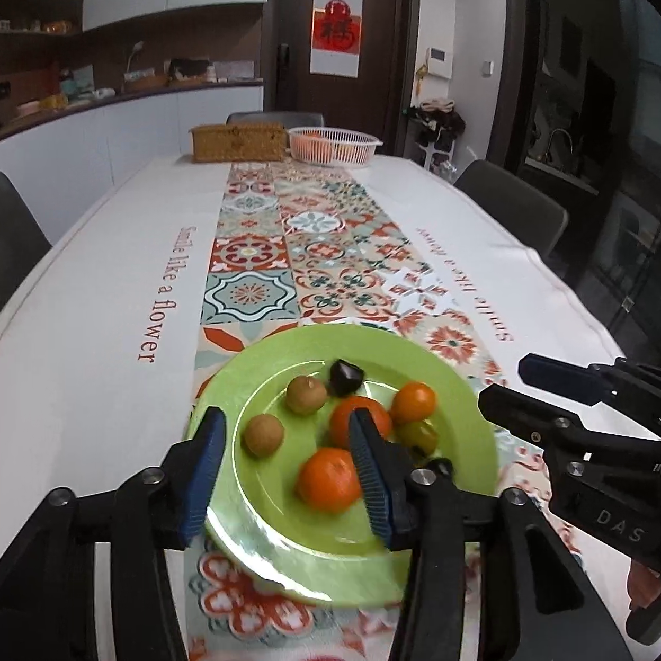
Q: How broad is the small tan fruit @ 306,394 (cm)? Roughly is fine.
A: Close to 3 cm.
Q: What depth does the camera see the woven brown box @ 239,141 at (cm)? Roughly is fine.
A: Somewhere near 75 cm.
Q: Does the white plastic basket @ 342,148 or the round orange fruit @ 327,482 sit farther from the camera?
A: The white plastic basket is further.
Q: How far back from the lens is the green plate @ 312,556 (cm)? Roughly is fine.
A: 15 cm.
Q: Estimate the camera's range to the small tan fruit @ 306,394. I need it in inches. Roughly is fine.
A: Roughly 9 in.
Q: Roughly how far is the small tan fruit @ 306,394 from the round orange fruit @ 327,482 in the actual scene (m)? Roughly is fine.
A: The distance is about 0.07 m.
